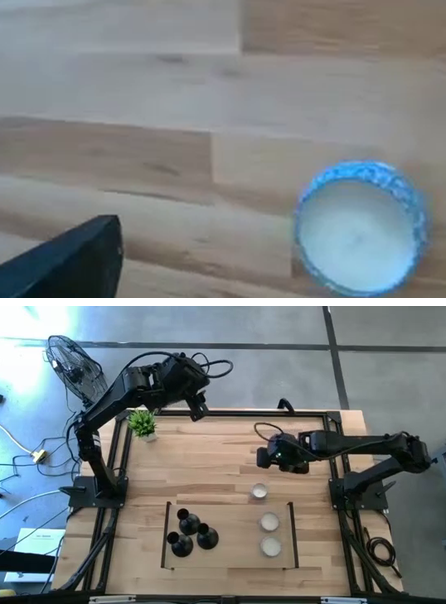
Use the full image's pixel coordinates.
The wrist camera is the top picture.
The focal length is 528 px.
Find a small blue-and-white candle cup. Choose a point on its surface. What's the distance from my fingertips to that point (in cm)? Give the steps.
Where the fingertips would meet: at (321, 232), depth ≈ 10.9 cm
Small blue-and-white candle cup: at (360, 230), depth ≈ 24.9 cm
Ahead = object depth - fingertip depth = 24.9 - 10.9 = 14.0 cm
Right of the fingertips ≈ 3.2 cm
Down from the fingertips ≈ 2.3 cm
Total distance = √(ahead² + right² + down²) = √(14.0² + 3.2² + 2.3²) = 14.5 cm
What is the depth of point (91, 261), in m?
0.090
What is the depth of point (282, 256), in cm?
29.9
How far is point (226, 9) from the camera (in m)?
0.284
